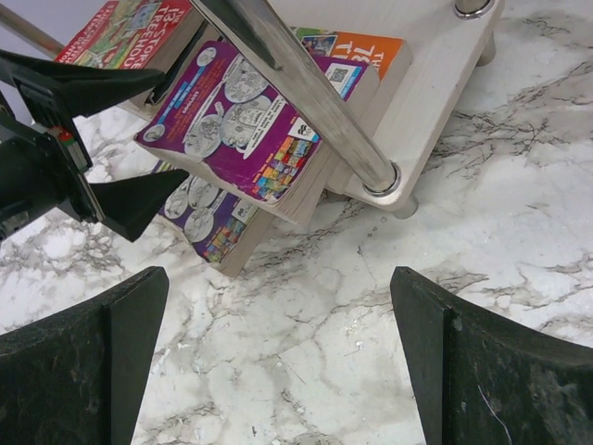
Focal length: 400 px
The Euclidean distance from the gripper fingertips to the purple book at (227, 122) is 8.6 in.
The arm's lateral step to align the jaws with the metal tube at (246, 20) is 0.5 in left.
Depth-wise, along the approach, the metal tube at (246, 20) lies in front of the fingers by 3.5 in.
